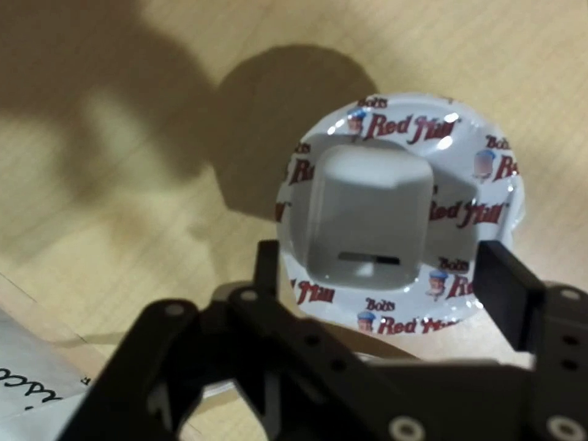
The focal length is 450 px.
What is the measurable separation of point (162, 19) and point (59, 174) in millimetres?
105

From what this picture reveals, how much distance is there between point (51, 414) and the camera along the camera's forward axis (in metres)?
0.235

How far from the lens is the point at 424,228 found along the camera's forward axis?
7.14 inches

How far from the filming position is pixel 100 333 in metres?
0.276

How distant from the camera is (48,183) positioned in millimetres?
260

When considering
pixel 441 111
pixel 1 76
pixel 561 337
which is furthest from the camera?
pixel 1 76

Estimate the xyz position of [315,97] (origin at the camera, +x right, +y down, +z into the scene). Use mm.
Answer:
(12, -70, 255)

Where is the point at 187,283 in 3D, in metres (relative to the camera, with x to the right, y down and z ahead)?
(-0.064, 0.038, 0.272)

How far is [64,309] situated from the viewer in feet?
0.896

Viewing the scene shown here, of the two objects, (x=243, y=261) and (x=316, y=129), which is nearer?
(x=316, y=129)

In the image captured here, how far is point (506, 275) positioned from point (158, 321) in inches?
4.06

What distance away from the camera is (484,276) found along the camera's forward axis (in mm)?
155

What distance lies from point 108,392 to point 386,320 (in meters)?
0.129

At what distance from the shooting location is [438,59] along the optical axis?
9.98 inches

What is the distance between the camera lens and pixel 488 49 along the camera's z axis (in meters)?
0.253

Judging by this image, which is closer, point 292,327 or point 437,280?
point 292,327

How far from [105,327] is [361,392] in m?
0.238

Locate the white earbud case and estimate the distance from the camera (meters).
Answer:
(369,212), 0.180 meters
